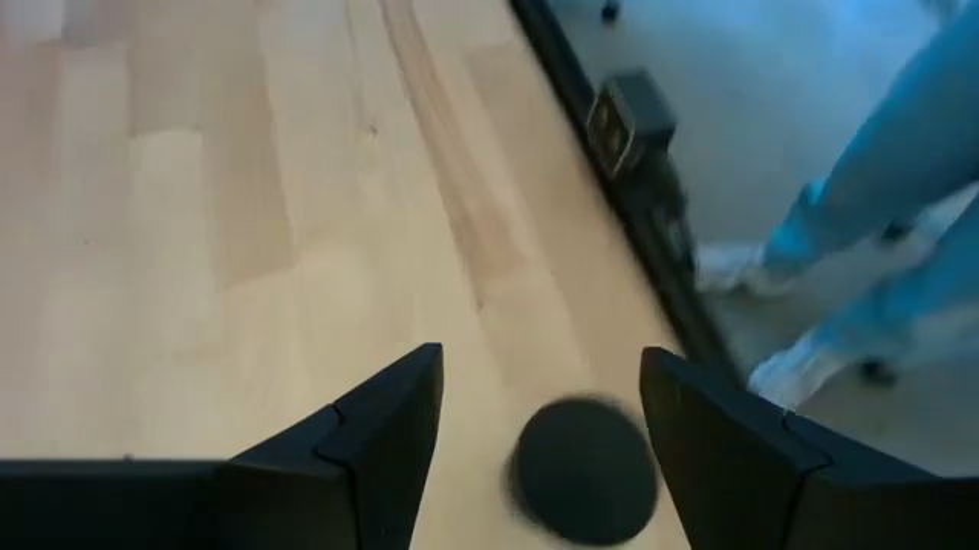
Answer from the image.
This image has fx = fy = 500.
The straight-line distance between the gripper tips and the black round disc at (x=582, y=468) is 0.061 m.
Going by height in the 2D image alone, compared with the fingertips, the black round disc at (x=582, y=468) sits lower.
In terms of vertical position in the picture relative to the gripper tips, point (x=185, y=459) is further down.
